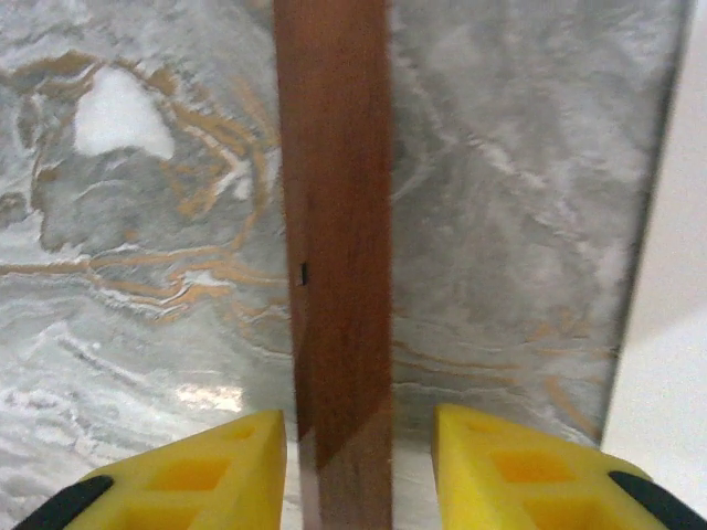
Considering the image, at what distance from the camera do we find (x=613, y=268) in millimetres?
86

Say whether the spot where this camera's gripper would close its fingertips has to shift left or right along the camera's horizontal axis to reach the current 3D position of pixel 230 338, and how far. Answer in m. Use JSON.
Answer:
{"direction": "left", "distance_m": 0.029}

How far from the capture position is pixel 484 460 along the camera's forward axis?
68mm

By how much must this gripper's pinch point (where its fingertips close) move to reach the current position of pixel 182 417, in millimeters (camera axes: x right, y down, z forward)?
(-42, 1, 8)

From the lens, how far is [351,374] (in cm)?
7.5

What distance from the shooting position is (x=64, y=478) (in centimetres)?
10.8

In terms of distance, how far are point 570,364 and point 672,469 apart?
1.34 inches

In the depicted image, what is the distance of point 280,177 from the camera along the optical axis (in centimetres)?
8.7

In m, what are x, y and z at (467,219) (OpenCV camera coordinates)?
(0.022, -0.009, 0.086)

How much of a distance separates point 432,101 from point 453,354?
5.2cm

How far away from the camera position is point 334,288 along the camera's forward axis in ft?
0.235

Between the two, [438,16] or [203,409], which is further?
[203,409]

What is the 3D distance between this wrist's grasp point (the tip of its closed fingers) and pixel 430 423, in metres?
0.016

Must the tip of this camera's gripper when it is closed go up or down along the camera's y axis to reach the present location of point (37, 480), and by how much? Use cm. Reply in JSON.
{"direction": "down", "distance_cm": 1.9}

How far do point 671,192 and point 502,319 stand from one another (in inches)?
1.56

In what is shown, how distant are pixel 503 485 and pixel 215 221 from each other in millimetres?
71

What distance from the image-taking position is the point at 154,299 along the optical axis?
0.313ft

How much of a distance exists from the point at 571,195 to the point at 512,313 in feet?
0.085

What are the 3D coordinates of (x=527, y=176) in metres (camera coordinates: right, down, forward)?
(0.033, -0.017, 0.083)

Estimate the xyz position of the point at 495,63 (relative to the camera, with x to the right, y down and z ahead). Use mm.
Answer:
(26, -38, 80)

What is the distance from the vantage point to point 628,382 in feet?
0.296

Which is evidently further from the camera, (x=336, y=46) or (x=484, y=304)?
(x=484, y=304)

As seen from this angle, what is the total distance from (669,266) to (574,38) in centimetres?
4.8

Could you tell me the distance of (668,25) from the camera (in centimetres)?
7.6

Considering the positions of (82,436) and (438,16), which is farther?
(82,436)
